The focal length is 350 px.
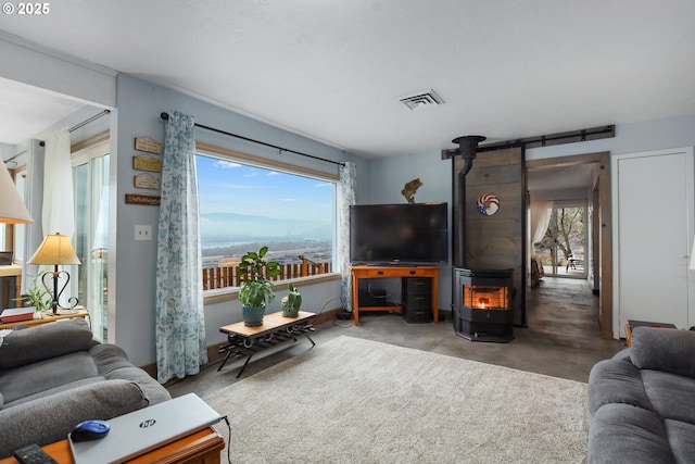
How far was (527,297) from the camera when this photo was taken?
4.56m

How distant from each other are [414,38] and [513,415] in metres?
2.51

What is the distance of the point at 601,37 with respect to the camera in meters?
2.16

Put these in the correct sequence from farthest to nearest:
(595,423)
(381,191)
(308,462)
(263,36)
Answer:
(381,191), (263,36), (308,462), (595,423)

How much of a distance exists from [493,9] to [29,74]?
2906 millimetres

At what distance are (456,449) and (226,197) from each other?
309 centimetres

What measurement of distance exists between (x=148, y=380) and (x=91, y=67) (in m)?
2.30

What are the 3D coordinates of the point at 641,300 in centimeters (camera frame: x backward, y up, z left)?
(-382, -76, -325)

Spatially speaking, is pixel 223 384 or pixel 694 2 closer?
pixel 694 2

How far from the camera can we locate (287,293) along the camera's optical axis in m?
4.19

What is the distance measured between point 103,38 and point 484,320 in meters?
4.17

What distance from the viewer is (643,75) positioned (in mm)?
2695

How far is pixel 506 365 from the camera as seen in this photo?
3.13 metres

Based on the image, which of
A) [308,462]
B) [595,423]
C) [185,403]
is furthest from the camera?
[308,462]

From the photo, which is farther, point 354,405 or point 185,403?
point 354,405

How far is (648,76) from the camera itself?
271 cm

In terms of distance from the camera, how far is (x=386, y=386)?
2.69 meters

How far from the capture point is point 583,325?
4523 millimetres

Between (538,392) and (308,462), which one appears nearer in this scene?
(308,462)

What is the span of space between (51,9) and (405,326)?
4296mm

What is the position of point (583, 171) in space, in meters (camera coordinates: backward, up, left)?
(-6.37, 1.12, -4.35)

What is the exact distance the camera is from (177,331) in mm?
2889

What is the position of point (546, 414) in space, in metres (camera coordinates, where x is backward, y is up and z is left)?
(-2.26, -1.19, -1.30)
